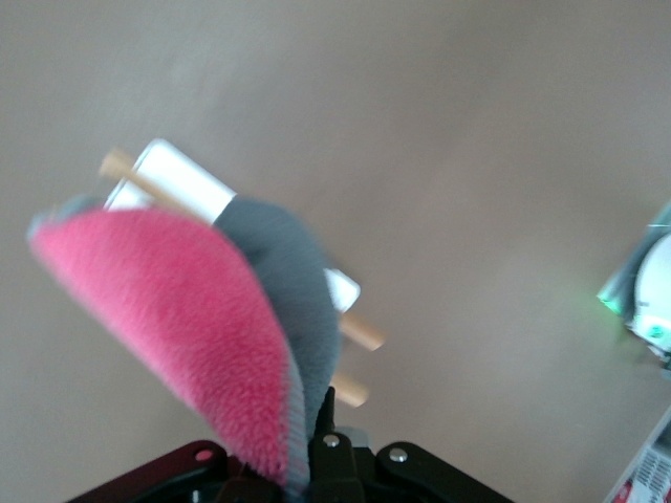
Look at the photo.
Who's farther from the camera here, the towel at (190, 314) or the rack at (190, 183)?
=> rack
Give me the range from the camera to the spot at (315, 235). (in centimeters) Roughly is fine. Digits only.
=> 40
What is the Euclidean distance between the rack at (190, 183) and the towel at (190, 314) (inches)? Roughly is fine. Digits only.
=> 10
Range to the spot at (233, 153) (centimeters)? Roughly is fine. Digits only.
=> 37
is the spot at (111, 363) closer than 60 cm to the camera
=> Yes
